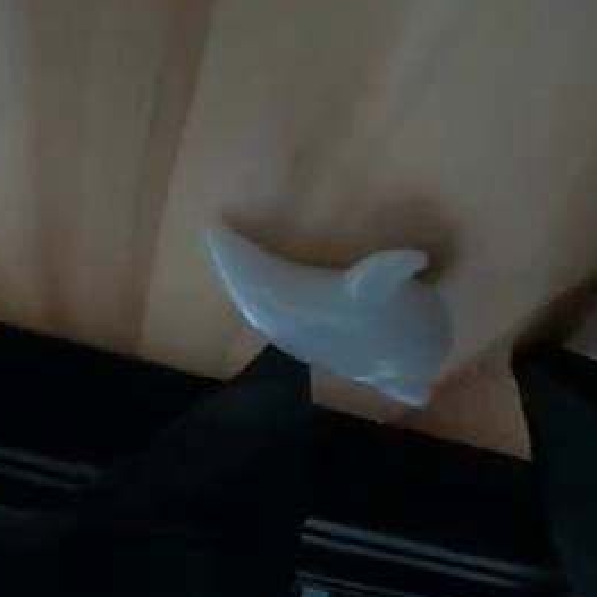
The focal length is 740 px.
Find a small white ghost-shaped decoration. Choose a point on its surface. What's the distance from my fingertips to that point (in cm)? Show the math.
Where the fingertips would meet: at (441, 374), depth ≈ 11.0 cm
Small white ghost-shaped decoration: at (355, 321), depth ≈ 9.3 cm
Ahead = object depth - fingertip depth = 9.3 - 11.0 = -1.7 cm
Right of the fingertips ≈ -1.2 cm
Down from the fingertips ≈ -0.9 cm
Distance = √(ahead² + right² + down²) = √((-1.7)² + (-1.2)² + (-0.9)²) = 2.3 cm
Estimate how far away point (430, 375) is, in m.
0.10
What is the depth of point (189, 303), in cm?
10.2
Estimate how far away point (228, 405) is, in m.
0.08
